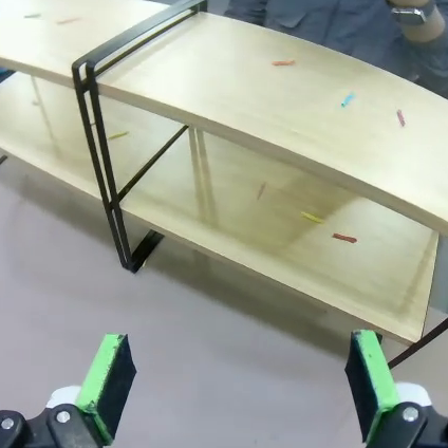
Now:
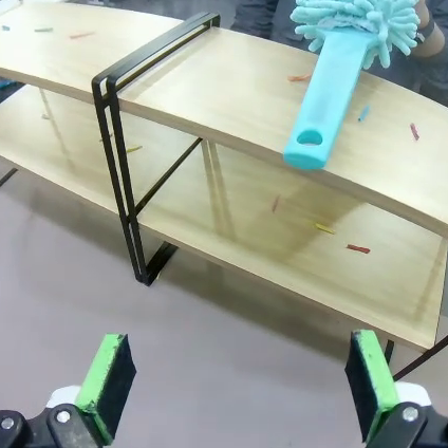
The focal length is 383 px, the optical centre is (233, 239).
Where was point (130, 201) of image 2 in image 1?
[112, 187]
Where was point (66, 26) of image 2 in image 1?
[53, 13]
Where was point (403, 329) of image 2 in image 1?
[390, 322]
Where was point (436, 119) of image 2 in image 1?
[427, 107]
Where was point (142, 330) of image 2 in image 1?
[127, 317]
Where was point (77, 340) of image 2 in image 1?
[63, 327]
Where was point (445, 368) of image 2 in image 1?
[435, 362]
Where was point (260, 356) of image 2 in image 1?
[245, 346]
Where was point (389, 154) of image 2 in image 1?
[374, 141]
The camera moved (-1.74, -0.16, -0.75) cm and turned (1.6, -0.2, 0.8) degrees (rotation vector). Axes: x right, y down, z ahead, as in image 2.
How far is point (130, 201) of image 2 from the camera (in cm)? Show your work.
In image 1: (112, 187)
Lens distortion: too large to triangulate
Estimated depth ≈ 43.6 cm
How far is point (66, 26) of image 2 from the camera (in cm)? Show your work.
In image 1: (53, 13)
Lens distortion: too large to triangulate
Estimated depth ≈ 42.8 cm
